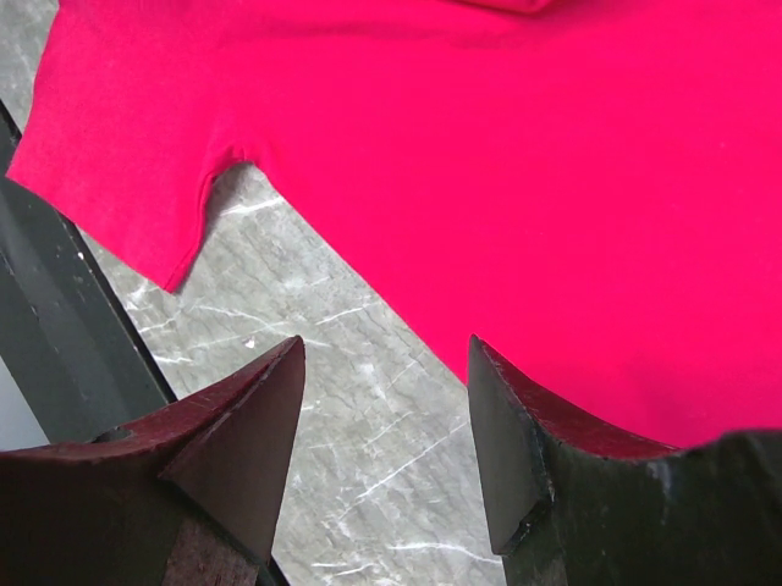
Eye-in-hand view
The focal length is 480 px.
my fingertips and the red cloth @ x=552, y=183, less than 8 cm apart?
no
